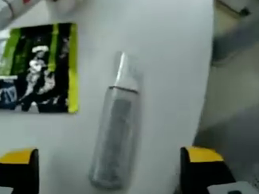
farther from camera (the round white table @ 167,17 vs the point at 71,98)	The round white table @ 167,17.
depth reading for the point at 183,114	176 millimetres.
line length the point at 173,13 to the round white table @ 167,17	20 millimetres.
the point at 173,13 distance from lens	242 millimetres.
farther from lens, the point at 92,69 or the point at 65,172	The point at 92,69.
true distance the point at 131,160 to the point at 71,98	83 millimetres.
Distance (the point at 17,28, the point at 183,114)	232 millimetres.
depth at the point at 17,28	176 millimetres.
